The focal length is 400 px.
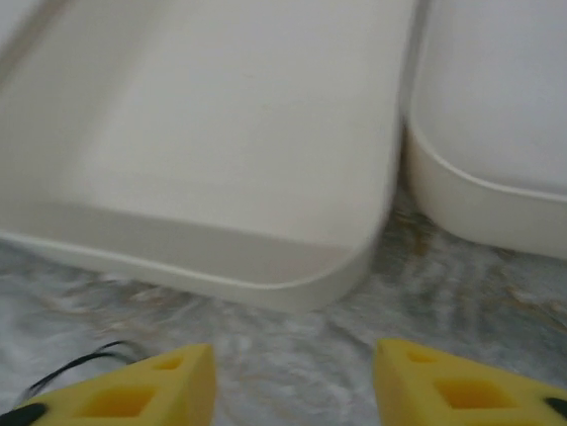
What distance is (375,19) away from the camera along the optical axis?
1.110 feet

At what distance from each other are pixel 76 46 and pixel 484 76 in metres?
0.309

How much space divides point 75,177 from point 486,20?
0.350 meters

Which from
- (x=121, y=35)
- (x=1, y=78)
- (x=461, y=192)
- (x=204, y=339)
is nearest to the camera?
(x=461, y=192)

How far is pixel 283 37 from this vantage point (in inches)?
13.76

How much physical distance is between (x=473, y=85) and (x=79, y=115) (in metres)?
0.302

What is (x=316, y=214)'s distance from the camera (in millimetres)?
259

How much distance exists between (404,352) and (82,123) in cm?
31.4

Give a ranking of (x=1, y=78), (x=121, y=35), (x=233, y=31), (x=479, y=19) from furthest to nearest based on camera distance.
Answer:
(x=233, y=31) → (x=121, y=35) → (x=479, y=19) → (x=1, y=78)

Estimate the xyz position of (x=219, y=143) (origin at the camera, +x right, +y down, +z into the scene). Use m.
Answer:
(-0.049, -0.053, 0.303)

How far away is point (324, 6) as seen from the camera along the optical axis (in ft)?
1.183

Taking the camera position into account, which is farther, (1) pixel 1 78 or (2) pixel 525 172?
(1) pixel 1 78

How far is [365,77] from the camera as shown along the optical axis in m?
0.307

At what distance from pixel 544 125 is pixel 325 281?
0.199 m

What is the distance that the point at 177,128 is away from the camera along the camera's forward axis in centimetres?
31.9

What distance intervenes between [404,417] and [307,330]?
0.516 feet

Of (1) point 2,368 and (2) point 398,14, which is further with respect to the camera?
(2) point 398,14

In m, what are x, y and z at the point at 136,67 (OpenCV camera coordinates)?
(-0.132, -0.132, 0.356)

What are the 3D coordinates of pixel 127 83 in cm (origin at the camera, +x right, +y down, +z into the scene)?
(-13.7, -11.4, 34.8)

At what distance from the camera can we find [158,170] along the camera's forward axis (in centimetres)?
30.2

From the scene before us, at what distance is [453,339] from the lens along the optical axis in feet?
0.693

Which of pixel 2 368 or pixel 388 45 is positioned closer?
pixel 2 368

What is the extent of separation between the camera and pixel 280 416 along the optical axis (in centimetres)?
20.9
